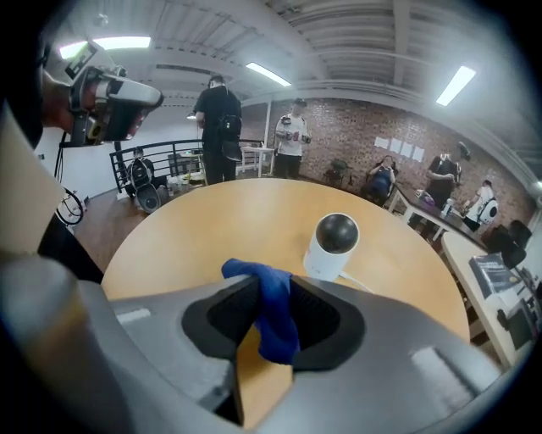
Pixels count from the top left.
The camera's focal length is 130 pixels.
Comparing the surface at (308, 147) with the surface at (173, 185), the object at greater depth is the surface at (308, 147).
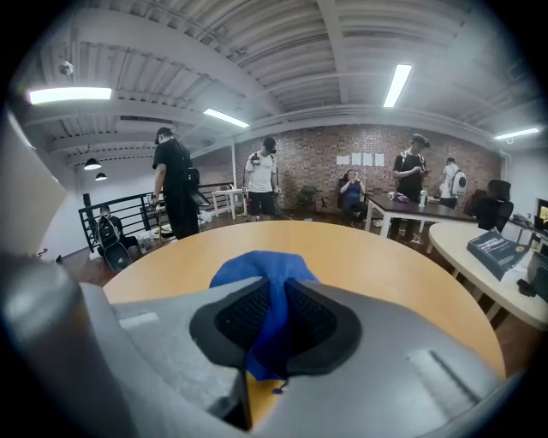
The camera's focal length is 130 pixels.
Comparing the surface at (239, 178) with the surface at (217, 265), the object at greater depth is the surface at (239, 178).
